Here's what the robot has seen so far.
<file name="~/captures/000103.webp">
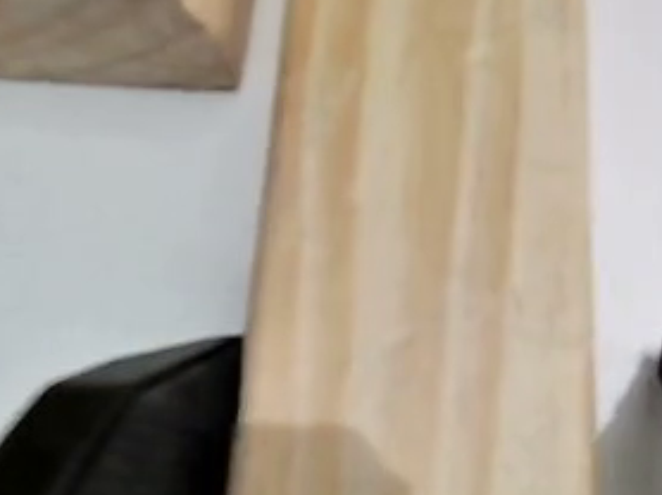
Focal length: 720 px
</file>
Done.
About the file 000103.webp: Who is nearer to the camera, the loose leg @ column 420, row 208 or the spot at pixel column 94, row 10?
The loose leg @ column 420, row 208.
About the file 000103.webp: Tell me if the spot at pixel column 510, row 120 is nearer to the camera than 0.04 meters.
No.
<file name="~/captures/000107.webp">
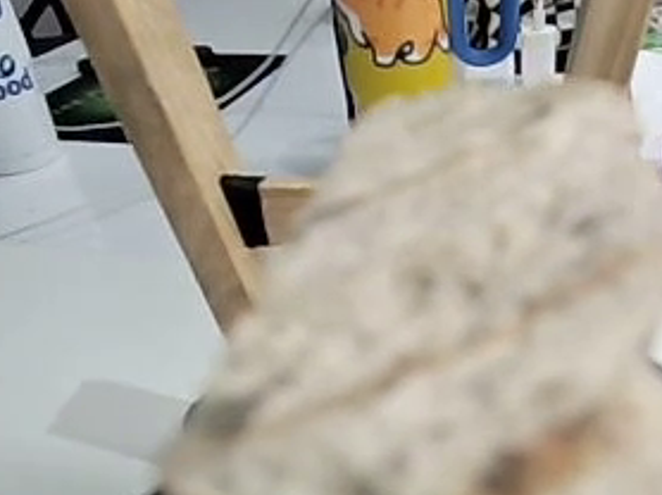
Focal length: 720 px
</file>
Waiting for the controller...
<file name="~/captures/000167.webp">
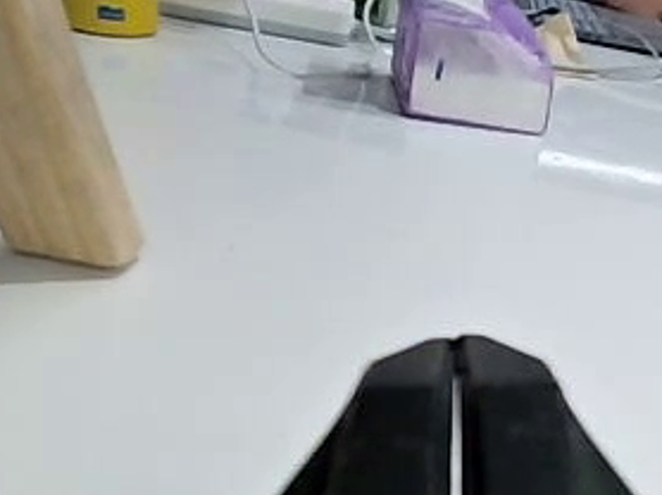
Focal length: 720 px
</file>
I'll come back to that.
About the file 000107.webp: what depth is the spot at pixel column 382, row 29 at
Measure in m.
0.518 meters.
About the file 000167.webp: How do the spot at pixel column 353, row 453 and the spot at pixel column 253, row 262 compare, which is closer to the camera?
The spot at pixel column 353, row 453.
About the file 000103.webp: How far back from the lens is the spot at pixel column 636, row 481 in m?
0.087 meters.
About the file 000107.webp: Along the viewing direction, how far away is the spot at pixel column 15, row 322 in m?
0.489 meters.
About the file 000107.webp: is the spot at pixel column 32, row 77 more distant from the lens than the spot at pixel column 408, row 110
Yes.
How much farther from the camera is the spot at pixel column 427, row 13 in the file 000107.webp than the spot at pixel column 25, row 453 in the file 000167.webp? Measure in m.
0.348 meters.
